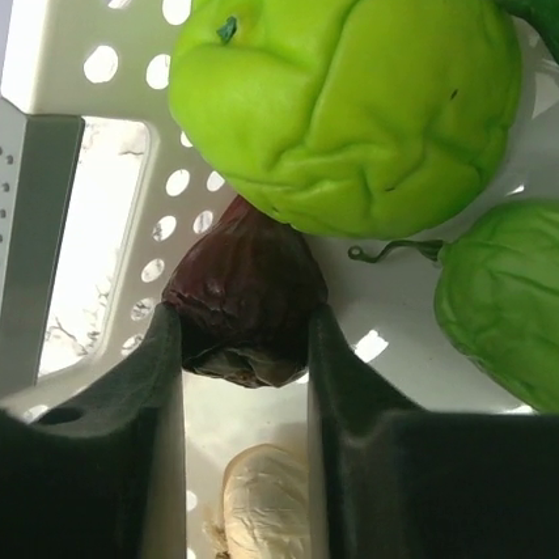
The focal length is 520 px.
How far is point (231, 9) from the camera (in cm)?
9.4
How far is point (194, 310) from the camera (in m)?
0.129
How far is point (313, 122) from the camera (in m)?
0.089
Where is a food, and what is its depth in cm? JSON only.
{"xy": [346, 71], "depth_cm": 8.5}
